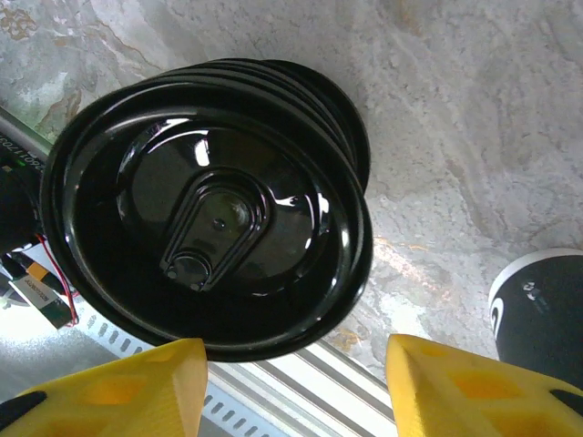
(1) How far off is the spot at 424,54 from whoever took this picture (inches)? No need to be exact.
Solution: 6
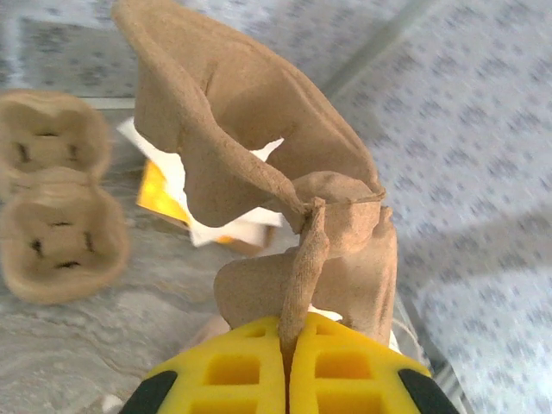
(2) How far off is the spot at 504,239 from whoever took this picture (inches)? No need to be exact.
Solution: 26
